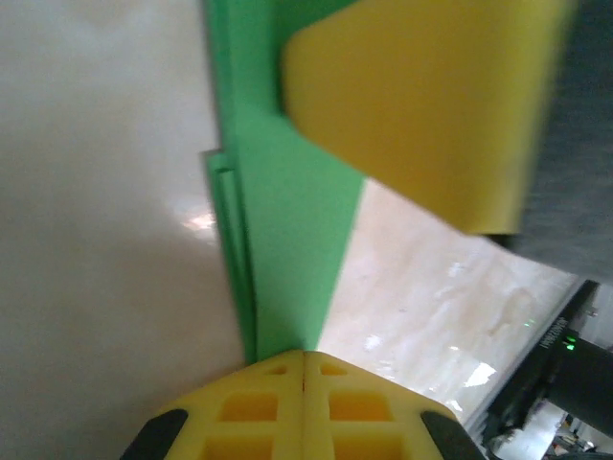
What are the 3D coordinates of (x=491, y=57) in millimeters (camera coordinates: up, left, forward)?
(18, -19, 38)

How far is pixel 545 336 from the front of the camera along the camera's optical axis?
31.2cm

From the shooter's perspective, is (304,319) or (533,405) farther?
(533,405)

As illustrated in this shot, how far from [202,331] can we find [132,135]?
3.9cm

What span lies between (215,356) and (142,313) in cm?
2.1

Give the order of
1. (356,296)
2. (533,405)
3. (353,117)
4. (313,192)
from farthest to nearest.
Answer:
(533,405), (356,296), (313,192), (353,117)

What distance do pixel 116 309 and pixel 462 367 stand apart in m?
0.183

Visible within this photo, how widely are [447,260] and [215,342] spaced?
9.3cm

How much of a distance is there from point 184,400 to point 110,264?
29mm

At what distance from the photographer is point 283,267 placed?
79mm

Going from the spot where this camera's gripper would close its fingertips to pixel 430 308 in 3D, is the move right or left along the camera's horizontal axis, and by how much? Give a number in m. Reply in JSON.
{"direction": "right", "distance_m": 0.048}

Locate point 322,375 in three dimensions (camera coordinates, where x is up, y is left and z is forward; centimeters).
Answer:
(-2.9, -0.5, 7.8)

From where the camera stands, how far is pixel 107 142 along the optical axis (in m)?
0.051

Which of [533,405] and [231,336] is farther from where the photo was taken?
[533,405]

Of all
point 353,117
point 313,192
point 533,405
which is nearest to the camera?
point 353,117

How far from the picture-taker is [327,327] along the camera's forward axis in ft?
0.329

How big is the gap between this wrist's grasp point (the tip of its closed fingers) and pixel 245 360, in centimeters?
1.7

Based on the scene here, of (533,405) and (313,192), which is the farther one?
(533,405)

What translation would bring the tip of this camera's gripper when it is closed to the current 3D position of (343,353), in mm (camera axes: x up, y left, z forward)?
(-1, -12, 17)

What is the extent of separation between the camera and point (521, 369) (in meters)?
0.293

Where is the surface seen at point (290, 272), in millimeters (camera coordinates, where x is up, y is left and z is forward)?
(-8, 2, 81)

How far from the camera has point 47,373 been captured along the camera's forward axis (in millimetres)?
56

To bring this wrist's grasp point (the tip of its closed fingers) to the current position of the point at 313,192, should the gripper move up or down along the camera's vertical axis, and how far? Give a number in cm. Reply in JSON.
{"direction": "up", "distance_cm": 4.3}

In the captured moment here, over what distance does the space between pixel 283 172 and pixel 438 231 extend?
2.84 inches

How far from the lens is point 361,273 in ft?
0.335

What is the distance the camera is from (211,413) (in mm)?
64

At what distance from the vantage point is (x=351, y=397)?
71mm
